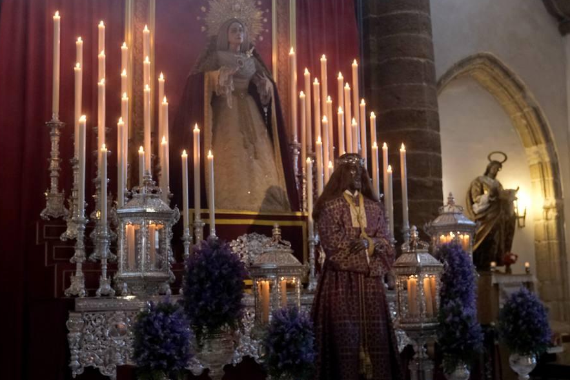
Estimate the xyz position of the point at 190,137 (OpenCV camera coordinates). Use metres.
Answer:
(-0.80, -0.45, 7.04)

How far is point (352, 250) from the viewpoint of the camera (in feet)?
16.6

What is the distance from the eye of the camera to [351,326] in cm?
498

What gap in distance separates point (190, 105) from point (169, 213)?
2.11m

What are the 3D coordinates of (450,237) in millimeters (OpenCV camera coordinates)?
(1180, 341, 5943)

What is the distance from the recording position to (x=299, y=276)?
16.8 feet

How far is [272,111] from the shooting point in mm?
7442

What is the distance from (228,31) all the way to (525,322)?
3574 mm

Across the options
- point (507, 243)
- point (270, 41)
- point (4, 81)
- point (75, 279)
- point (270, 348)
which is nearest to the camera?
point (270, 348)

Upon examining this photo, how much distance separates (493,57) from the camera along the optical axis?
39.3ft

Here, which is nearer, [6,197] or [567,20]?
[6,197]

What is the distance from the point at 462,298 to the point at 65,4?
4.12 m

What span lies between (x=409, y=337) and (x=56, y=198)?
267cm

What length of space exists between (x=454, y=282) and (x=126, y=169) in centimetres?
247

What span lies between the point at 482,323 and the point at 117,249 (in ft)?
16.6

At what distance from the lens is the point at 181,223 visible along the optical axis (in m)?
7.01

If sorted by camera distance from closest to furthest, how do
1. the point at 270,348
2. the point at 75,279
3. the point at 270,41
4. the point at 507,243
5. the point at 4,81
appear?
the point at 270,348, the point at 75,279, the point at 4,81, the point at 270,41, the point at 507,243

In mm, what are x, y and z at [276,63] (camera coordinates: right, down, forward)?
(-80, -1208, 7966)

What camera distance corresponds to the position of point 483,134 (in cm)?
1230

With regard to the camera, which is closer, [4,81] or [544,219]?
[4,81]

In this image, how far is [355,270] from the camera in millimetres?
5033

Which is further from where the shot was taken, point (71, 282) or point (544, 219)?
point (544, 219)

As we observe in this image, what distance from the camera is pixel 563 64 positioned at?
507 inches
